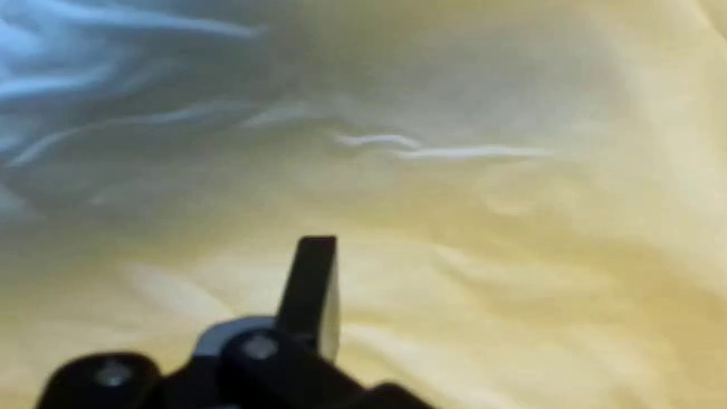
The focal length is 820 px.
### How far would I have to move to get from the surface at x=116, y=208 to the creased white pillow located at x=460, y=57 in a straight line, in cm?
10.6 centimetres

### Please determine whether the surface at x=413, y=329 is closer to the camera than the creased white pillow located at x=460, y=57. Write 1 for yes and 0 for no.
0

### How far back from the lens is the surface at x=266, y=3, in cm?
21.1 centimetres

### Between the surface at x=276, y=13 and the surface at x=266, y=3, what's the distance, in cm?
0.4 centimetres

### Could you estimate how far the surface at x=44, y=138 is from the camera, in cm?
21.1 centimetres

### Depth reading at the surface at x=116, y=208, in cm?
22.9 centimetres

### Along the viewing direction, how far away is the surface at x=250, y=46, in cm?
21.7 centimetres

